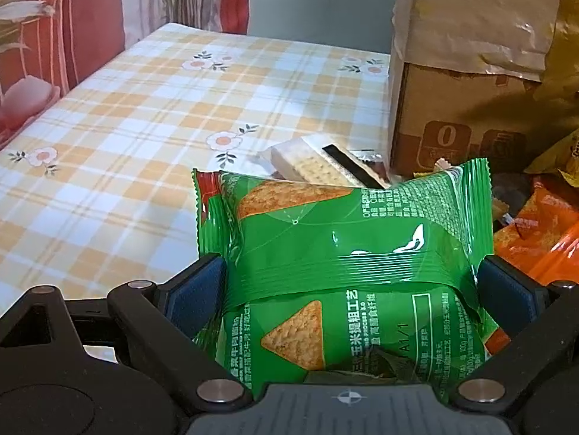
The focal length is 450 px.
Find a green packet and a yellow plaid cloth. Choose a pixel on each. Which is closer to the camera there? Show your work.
Green packet: at (345, 278), depth: about 11.9 cm
Yellow plaid cloth: at (87, 203), depth: about 27.9 cm
Compare the depths: 11.9 < 27.9
Closer: green packet
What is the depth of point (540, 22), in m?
0.267
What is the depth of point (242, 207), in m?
0.138
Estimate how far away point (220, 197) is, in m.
0.143
